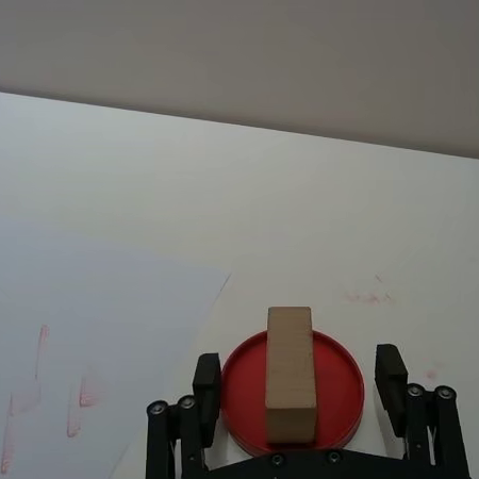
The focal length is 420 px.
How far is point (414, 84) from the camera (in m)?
0.33
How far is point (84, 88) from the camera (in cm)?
40.9
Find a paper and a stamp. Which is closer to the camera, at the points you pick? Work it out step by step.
Paper: at (55, 309), depth ≈ 22.3 cm
Stamp: at (288, 367), depth ≈ 16.3 cm
Comparison: 16.3 < 22.3
Closer to the camera: stamp
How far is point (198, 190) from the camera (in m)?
0.31
